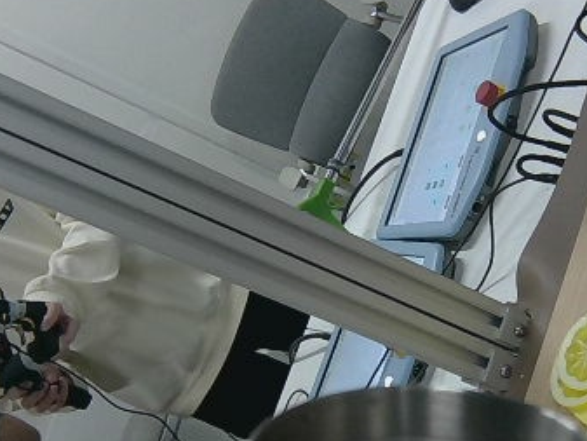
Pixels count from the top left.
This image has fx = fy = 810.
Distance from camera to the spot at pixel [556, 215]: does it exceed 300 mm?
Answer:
Yes.
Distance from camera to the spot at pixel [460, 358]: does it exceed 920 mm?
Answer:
No.
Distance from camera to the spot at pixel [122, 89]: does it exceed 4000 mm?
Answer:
No.
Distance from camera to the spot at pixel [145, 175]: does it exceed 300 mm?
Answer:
Yes.
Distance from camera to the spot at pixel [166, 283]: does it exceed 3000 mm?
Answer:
No.
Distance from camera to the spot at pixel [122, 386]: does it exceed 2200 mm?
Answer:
No.
